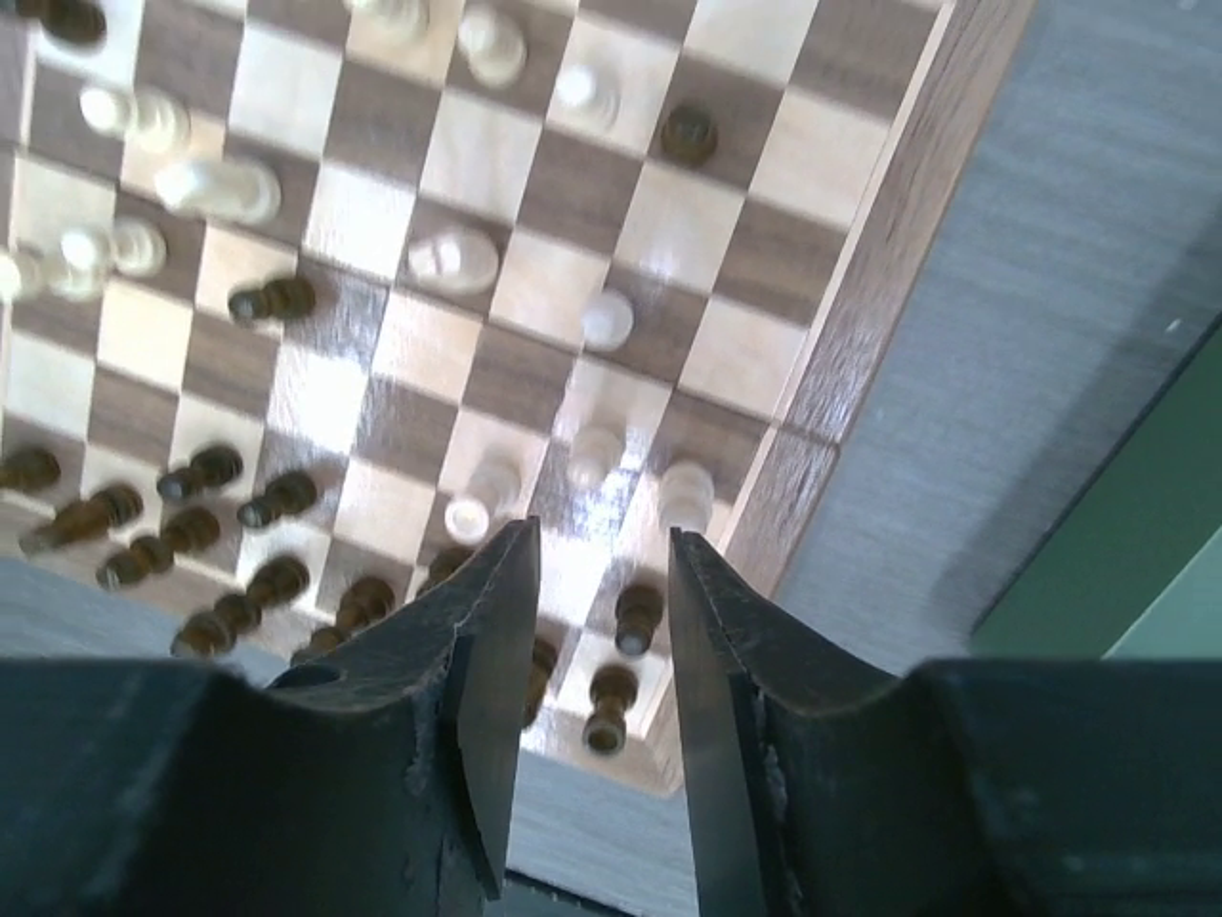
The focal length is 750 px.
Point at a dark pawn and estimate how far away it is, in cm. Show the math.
Pixel: (214, 467)
Opposite edges: (159, 494), (238, 454)
Size in the image = √((238 - 159)² + (494 - 454)²) = 89 px
True size ≈ 2.8 cm
Distance = focal length × true size / size in the image = 750 × 2.8 / 89 = 23.6 cm
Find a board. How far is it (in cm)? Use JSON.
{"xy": [384, 392], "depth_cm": 23.7}
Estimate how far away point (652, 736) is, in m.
0.26
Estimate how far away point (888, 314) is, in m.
0.21
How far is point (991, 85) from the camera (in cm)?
19.6
